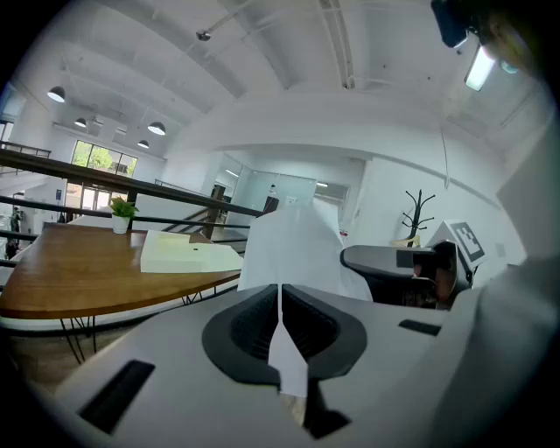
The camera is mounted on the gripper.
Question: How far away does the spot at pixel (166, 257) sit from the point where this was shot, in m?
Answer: Close to 0.48 meters.

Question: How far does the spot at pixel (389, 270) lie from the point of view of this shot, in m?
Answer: Maybe 0.10 meters.

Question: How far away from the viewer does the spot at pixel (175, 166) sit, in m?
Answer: Close to 3.69 meters.

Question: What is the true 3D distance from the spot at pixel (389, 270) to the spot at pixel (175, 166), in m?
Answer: Approximately 5.52 meters.

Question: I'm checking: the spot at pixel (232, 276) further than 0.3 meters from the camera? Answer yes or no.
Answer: Yes

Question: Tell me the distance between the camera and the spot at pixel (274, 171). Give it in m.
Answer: Close to 4.14 meters.

